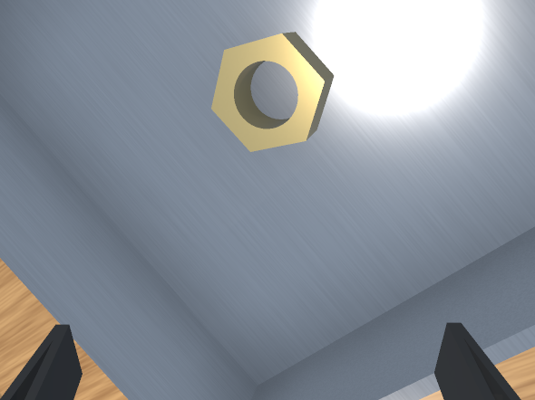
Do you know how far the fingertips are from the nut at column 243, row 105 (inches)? About 4.7 inches straight-line.
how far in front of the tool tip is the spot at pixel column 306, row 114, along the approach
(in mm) Looks like 102 millimeters.
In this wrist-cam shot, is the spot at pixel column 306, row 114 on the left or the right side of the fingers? Right.
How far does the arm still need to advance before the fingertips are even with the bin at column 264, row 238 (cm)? Looks like 11.7 centimeters.
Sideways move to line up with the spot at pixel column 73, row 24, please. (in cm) 7.9 centimeters to the left to line up with the spot at pixel column 73, row 24.
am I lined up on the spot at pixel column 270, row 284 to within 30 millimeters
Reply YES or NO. NO
